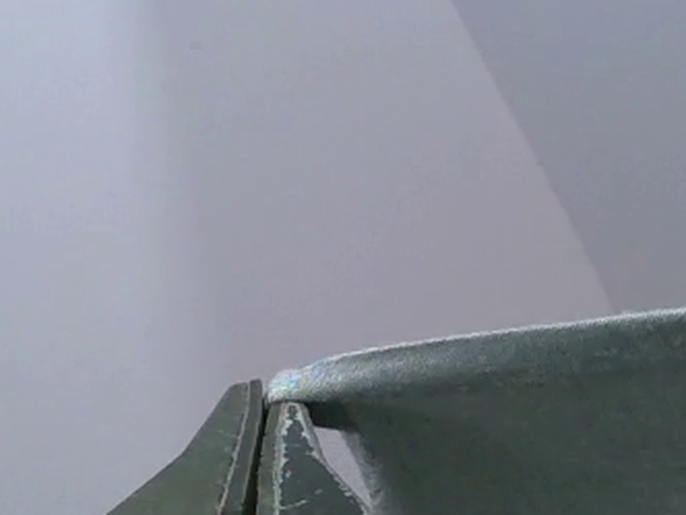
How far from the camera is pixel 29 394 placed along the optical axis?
36.0 cm

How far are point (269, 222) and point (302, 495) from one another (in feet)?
1.258

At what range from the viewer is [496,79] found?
69.5 cm

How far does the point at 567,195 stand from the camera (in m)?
0.720

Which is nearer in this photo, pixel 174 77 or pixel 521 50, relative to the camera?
pixel 174 77

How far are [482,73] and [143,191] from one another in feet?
1.190

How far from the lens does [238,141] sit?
0.472 m

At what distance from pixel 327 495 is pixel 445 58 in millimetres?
590

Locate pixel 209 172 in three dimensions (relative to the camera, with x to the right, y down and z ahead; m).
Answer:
(-0.075, -0.047, 0.452)

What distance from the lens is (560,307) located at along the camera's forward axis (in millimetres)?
672

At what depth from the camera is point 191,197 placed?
1.439 feet

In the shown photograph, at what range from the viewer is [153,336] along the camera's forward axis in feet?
1.321

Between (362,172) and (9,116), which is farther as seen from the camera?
(362,172)

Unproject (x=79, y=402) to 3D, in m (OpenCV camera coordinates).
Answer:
(-0.124, 0.068, 0.372)

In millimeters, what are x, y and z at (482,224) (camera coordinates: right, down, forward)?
(107, -25, 630)

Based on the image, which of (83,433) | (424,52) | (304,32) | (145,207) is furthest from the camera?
(424,52)

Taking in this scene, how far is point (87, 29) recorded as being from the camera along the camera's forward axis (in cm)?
42.7

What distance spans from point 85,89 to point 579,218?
467 millimetres

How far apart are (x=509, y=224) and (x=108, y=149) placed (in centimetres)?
35.3

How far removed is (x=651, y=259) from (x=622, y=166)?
94mm

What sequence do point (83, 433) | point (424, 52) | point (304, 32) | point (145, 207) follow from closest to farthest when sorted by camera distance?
point (83, 433) < point (145, 207) < point (304, 32) < point (424, 52)

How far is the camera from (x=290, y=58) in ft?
1.705

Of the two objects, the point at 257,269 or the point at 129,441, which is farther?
the point at 257,269
